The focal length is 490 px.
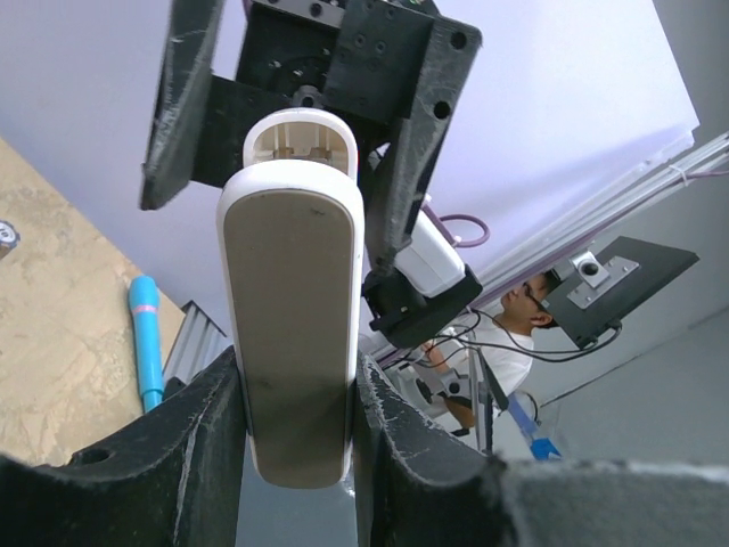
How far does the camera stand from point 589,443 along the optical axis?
120.86 inches

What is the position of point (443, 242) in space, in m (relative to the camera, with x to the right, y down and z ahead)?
(0.080, -0.032, 0.509)

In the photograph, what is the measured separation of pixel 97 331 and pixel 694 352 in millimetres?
3401

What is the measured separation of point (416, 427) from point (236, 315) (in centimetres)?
4.6

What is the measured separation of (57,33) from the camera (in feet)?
2.171

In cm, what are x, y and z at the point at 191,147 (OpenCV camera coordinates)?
(-7.1, -5.2, 19.6)

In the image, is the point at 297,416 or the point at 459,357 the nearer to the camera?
the point at 297,416

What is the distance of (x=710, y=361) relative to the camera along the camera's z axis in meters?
2.988

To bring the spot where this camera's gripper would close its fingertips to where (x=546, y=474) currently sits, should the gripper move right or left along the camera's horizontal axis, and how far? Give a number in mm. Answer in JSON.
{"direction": "right", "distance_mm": 32}

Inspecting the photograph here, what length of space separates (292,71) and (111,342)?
0.577m

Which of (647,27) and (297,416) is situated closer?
(297,416)

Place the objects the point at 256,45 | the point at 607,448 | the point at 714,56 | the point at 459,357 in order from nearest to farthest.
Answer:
the point at 256,45
the point at 459,357
the point at 714,56
the point at 607,448

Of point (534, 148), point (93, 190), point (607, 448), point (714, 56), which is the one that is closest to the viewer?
point (93, 190)

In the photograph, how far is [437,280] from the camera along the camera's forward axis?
53.4 centimetres

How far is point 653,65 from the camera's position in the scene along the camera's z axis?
33.10 inches

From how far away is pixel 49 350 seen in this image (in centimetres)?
56.9

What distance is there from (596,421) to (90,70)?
10.821 ft

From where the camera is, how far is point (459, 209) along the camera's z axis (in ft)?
2.963

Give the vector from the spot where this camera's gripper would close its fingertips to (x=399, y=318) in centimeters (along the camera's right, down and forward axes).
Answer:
(5.8, 2.6, 42.0)

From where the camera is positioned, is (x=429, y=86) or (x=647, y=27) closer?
(x=429, y=86)

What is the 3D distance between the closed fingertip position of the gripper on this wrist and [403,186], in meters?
0.078

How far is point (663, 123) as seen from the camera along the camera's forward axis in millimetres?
892

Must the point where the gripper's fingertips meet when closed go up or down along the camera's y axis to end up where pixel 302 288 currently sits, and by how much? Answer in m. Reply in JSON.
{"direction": "up", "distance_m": 0.022}

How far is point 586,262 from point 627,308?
0.477 feet

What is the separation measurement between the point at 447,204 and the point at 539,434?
277.6 cm

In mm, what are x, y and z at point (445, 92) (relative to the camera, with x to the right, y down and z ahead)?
(34, -77, 213)

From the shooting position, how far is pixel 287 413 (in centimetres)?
11.4
